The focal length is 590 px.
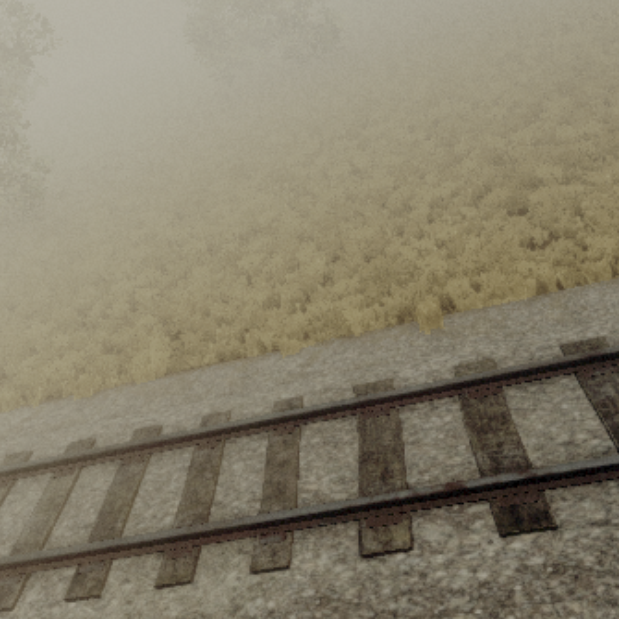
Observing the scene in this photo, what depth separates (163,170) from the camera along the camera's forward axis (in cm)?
2243

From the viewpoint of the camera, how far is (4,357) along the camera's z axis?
523 inches

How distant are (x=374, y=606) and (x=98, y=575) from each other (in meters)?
3.16

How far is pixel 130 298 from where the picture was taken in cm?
1394

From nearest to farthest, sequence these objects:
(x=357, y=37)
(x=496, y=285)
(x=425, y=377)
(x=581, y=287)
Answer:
(x=425, y=377) < (x=581, y=287) < (x=496, y=285) < (x=357, y=37)

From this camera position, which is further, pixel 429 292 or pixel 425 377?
pixel 429 292

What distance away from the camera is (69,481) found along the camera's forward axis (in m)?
8.56

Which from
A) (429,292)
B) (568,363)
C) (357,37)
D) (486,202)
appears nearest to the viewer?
(568,363)

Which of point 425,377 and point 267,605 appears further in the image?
point 425,377

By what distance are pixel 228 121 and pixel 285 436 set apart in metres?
21.2

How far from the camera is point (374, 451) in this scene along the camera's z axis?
737cm

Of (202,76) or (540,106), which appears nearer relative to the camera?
(540,106)

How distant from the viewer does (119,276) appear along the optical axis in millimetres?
14636

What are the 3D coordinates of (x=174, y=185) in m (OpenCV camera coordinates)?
(-4.60, -4.30, 19.72)

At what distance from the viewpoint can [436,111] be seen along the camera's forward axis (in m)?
18.1

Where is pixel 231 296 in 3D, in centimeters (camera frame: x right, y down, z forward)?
(-163, -35, 1247)

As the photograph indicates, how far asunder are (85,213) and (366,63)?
52.9 feet

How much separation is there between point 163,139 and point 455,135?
565 inches

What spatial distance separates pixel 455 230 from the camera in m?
11.8

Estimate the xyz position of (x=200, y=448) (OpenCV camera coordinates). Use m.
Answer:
(-1.47, 1.79, 8.31)

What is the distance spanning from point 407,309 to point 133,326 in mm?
5739

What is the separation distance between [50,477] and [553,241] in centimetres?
913

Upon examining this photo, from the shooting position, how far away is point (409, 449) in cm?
731
